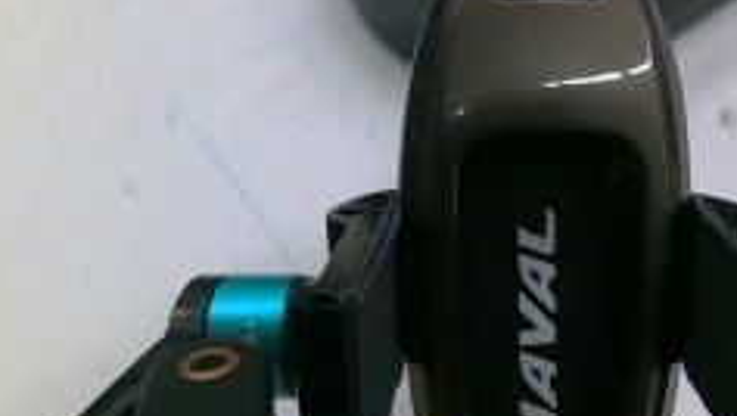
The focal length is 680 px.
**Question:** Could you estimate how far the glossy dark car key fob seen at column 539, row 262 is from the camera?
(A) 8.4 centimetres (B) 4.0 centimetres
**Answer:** (A) 8.4 centimetres

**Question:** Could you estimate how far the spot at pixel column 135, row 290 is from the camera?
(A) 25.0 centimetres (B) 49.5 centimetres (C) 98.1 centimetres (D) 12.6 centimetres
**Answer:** (A) 25.0 centimetres

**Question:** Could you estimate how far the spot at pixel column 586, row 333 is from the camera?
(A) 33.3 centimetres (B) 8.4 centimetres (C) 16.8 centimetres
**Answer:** (B) 8.4 centimetres

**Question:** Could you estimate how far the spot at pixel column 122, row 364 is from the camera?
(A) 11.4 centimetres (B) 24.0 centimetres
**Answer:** (B) 24.0 centimetres

